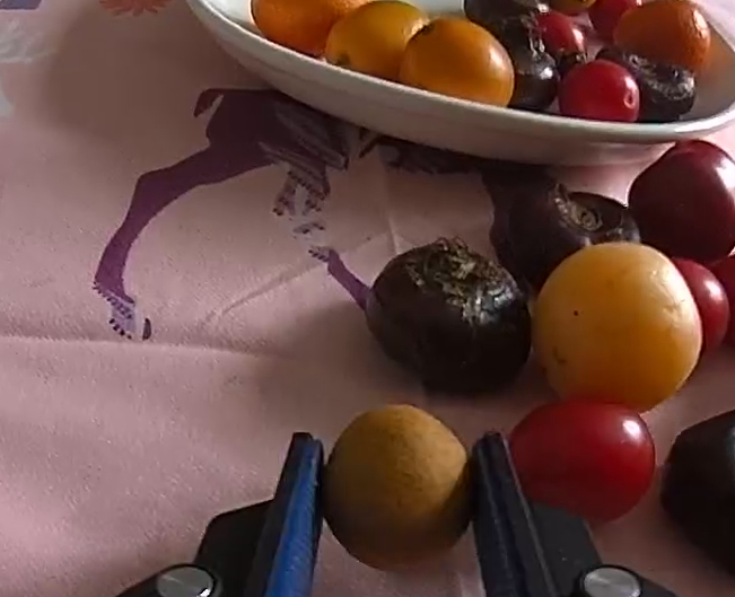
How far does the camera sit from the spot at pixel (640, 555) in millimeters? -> 137 millimetres
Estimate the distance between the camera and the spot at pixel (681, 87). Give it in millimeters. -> 248 millimetres
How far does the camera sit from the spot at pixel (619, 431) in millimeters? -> 133 millimetres
